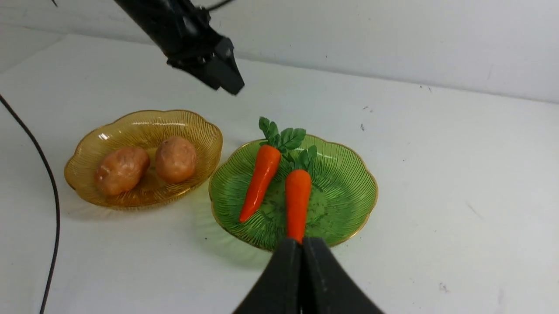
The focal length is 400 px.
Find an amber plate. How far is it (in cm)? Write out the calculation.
Position in the image: (140, 130)
Endpoints: (66, 165), (220, 154)
Span in the image = √((220 − 66)² + (165 − 154)²) = 154 px
Real span ≈ 22.5 cm
Distance = focal length × real span / span in the image = 400 × 22.5 / 154 = 58.4 cm
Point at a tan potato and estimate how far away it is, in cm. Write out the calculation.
Position in the image: (123, 167)
Endpoints: (102, 192), (139, 148)
Span in the image = √((139 − 102)² + (192 − 148)²) = 57 px
Real span ≈ 8.0 cm
Distance = focal length × real span / span in the image = 400 × 8.0 / 57 = 56.1 cm
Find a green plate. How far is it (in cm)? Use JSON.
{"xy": [344, 193], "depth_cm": 57.7}
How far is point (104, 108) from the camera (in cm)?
73.5
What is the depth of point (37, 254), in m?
0.515
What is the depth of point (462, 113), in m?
0.732
